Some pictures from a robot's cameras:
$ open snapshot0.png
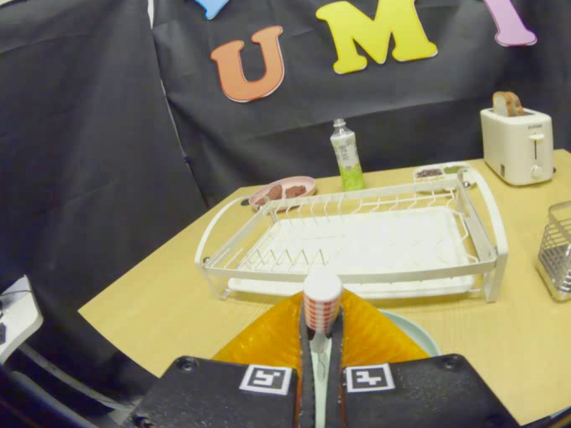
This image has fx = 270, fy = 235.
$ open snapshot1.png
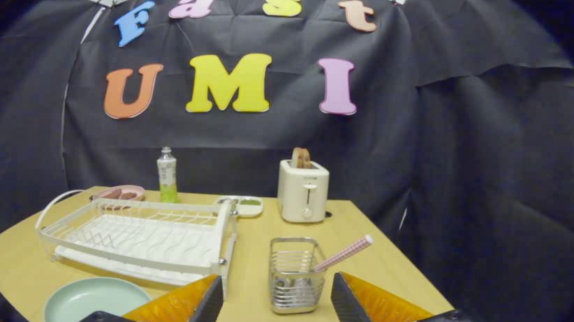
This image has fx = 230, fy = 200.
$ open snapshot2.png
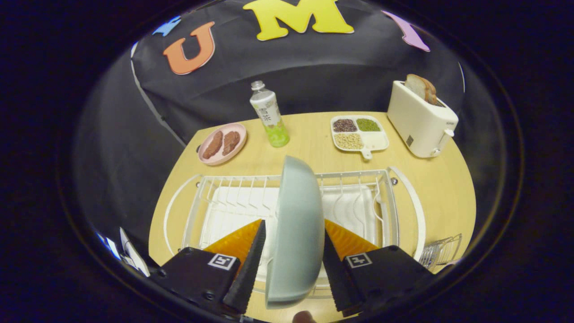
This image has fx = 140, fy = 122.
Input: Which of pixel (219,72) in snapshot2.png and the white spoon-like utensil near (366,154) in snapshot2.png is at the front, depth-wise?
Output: the white spoon-like utensil near (366,154) in snapshot2.png
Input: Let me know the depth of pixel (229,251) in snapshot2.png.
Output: 7.9 centimeters
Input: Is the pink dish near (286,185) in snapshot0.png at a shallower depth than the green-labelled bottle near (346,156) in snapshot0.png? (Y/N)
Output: N
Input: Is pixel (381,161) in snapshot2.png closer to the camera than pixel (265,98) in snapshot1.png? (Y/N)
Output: Y
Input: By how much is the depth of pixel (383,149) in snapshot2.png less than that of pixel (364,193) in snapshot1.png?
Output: 62.5 centimeters
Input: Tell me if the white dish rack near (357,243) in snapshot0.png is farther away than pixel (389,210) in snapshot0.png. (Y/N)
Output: N
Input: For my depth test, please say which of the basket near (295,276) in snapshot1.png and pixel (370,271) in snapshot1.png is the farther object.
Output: pixel (370,271) in snapshot1.png
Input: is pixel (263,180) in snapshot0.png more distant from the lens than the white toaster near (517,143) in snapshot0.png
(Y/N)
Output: Y
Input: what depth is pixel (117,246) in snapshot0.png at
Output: 89.8 centimeters
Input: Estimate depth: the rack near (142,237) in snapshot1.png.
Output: 40.9 centimeters
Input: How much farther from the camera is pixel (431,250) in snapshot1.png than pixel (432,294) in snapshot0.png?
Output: 45.3 centimeters
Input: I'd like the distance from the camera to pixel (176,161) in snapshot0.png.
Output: 114.9 centimeters
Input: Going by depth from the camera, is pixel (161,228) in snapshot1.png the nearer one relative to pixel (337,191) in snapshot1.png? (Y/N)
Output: Y
